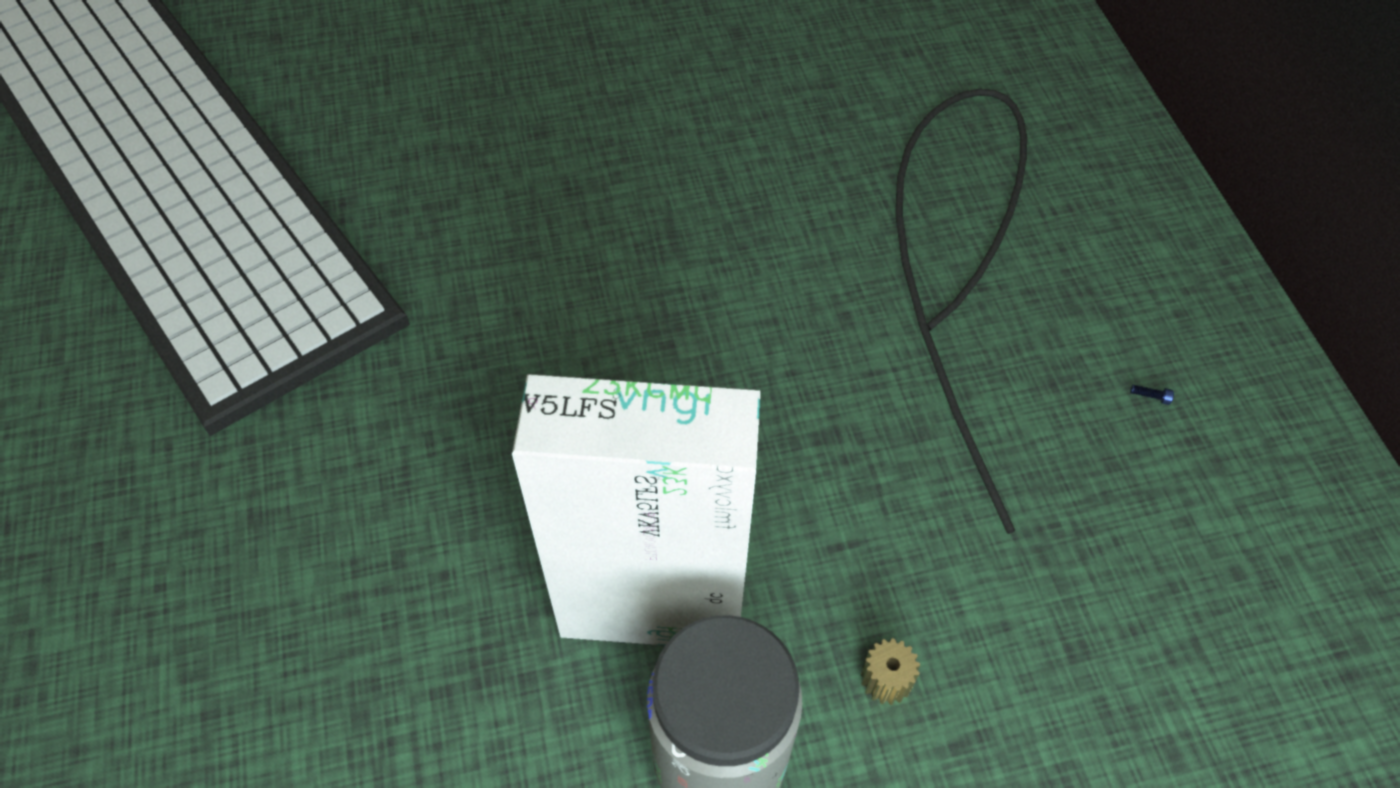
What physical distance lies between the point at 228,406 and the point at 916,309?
408 millimetres

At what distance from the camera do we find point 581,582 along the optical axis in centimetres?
52.8

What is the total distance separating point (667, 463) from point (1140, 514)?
0.33 metres

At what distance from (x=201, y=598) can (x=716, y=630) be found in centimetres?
29.7

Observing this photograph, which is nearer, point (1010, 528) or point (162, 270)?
point (1010, 528)

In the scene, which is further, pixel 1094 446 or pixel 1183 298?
pixel 1183 298

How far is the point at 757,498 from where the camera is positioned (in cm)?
63.7

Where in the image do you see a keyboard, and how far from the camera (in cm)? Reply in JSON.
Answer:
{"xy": [187, 204], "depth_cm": 72.6}

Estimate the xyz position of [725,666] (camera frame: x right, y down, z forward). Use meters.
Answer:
(0.010, 0.112, 0.469)

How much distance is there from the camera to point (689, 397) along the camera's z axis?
1.451ft

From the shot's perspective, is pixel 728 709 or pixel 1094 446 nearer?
pixel 728 709

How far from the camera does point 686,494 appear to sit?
44.6 cm

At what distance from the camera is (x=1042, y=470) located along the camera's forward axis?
64.8 cm

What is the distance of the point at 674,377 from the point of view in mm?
679

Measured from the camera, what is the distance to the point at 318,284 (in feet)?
2.27

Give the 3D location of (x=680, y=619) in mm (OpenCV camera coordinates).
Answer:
(-9, 110, 558)

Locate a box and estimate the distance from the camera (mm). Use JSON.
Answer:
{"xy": [638, 501], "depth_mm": 454}

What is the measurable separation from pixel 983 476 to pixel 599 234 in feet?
0.94

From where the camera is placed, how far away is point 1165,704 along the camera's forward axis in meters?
0.58
